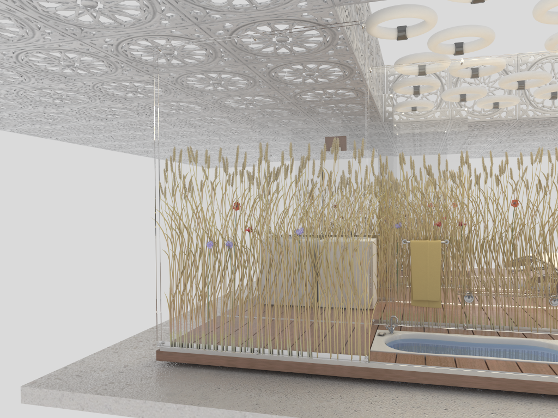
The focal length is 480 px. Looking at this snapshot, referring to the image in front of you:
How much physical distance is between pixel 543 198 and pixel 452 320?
55.7 inches

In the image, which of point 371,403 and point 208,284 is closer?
point 371,403

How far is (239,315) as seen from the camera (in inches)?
156

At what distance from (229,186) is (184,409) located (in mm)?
1712

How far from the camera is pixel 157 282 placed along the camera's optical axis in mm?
4159

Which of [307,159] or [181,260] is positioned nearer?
[307,159]

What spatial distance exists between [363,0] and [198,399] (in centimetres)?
323

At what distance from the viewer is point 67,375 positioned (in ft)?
13.0

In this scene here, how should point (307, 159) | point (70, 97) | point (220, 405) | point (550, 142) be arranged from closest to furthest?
point (220, 405) → point (307, 159) → point (550, 142) → point (70, 97)

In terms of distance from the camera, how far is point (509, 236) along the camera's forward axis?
4527mm

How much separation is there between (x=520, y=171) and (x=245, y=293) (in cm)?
278

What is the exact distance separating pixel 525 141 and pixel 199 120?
2991 mm

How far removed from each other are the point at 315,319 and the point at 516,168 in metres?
2.41

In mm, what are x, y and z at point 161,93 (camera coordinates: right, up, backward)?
(-1005, 987, -4138)

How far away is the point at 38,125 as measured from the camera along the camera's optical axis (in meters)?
9.02

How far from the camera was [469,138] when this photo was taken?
15.2 feet

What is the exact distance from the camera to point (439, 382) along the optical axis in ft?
11.6

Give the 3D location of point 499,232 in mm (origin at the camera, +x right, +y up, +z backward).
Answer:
(2076, -218, -4552)

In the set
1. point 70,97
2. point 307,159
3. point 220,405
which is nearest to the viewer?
point 220,405

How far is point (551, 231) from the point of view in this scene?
14.5ft

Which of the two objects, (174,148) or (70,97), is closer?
(174,148)

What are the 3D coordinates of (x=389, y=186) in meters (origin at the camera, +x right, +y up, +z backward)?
(1.11, 0.23, -4.83)

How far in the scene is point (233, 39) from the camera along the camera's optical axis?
3.95 meters
